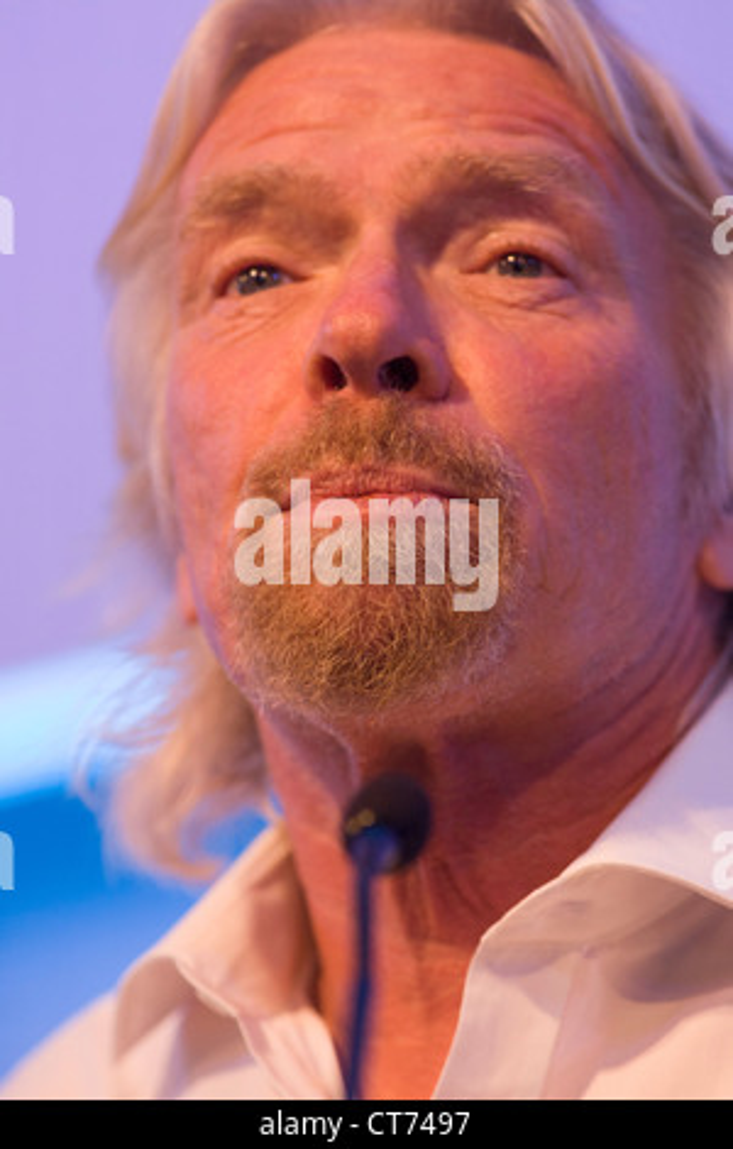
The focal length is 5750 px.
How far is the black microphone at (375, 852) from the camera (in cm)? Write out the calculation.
Opposite edges: (363, 786), (361, 1095)
Real span across the line of sight ≈ 8.0 cm
Span in the image = √((363 − 361)² + (1095 − 786)²) = 309 px
Depth = focal length × real span ÷ span in the image = 5750 × 8.0 ÷ 309 = 148.9 cm
